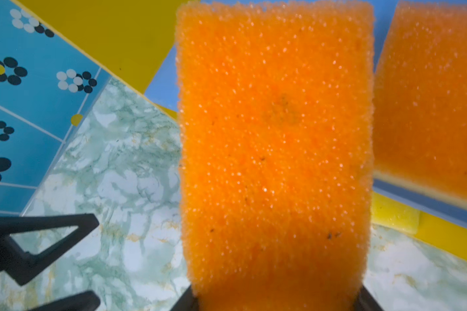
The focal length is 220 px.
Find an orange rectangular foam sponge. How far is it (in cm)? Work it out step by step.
Pixel: (274, 64)
Edges: (180, 177), (371, 176)
Span in pixels = √((371 − 180)² + (177 − 176)²) = 191 px
True span ≈ 6.4 cm
Depth = focal length × true span ÷ span in pixels = 220 × 6.4 ÷ 191 = 7.4 cm
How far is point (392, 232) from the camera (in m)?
0.25
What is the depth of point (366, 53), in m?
0.07
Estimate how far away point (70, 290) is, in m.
0.34
